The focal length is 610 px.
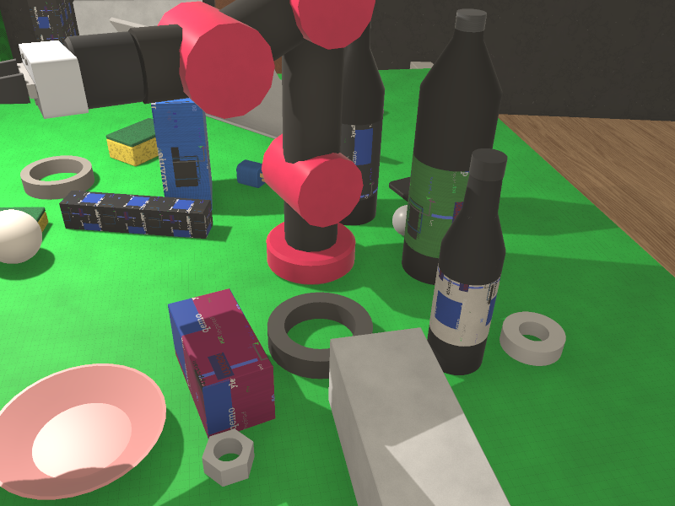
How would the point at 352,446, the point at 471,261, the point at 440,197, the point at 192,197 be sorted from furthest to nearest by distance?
the point at 192,197
the point at 440,197
the point at 471,261
the point at 352,446

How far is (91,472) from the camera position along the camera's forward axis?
0.516 m

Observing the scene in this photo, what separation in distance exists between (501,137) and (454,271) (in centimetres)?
65.8

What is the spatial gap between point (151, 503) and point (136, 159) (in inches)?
25.03

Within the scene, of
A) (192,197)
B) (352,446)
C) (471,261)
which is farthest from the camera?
(192,197)

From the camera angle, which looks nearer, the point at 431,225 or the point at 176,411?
the point at 176,411

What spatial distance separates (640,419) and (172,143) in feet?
2.106

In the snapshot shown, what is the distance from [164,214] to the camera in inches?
31.96

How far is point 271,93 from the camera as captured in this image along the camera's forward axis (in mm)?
961

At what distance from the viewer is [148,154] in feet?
3.334

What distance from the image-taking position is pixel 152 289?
73.3 cm

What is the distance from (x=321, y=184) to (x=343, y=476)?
0.310m

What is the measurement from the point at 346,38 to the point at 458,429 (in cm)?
38.1

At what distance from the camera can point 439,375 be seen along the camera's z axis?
20.34 inches

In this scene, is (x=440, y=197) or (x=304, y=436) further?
(x=440, y=197)

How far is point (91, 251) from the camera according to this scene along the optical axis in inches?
31.31

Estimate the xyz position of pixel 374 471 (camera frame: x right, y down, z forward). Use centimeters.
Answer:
(2.6, 15.5, 43.7)

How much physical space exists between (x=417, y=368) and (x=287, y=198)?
0.887ft

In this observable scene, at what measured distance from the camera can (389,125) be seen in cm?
117.9

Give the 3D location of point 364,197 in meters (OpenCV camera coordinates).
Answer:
(0.038, -0.076, 0.847)

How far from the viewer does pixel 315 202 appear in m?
0.687

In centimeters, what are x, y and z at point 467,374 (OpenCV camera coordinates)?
(13.3, 12.4, 62.9)
